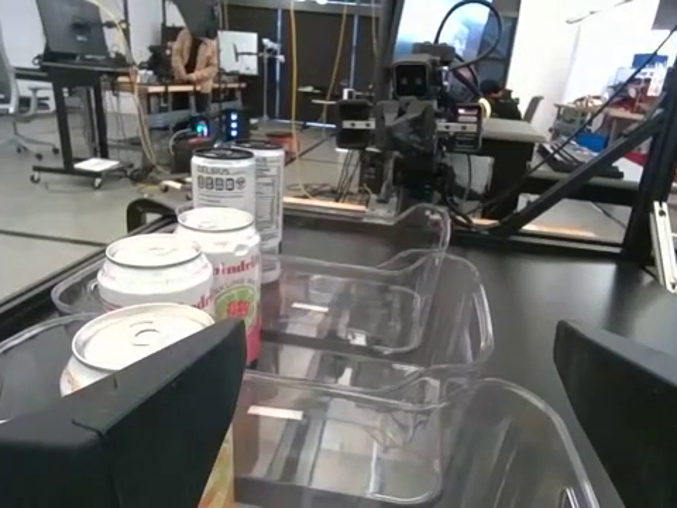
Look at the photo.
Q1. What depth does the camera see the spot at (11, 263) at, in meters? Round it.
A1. 2.37m

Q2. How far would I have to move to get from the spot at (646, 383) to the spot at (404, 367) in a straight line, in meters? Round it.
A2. 0.33m

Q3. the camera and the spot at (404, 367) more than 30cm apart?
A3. Yes

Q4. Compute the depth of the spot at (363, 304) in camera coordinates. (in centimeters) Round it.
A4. 51cm

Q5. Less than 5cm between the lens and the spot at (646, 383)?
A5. No

